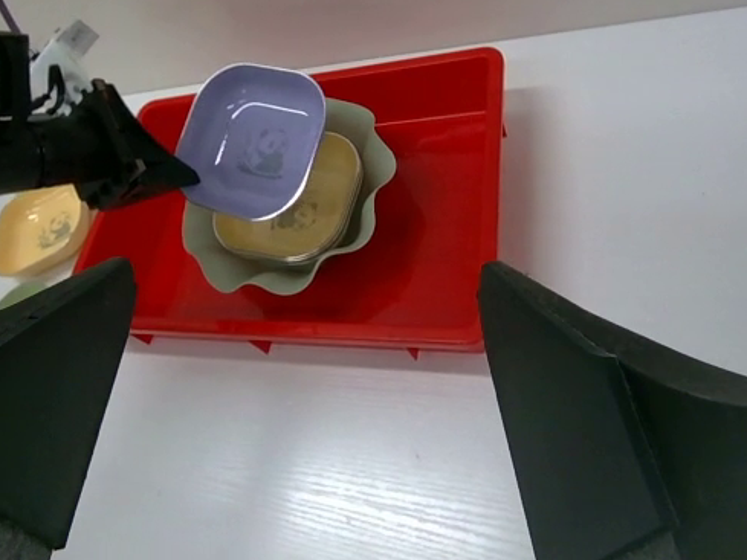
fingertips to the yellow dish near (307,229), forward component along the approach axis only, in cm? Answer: 27.3cm
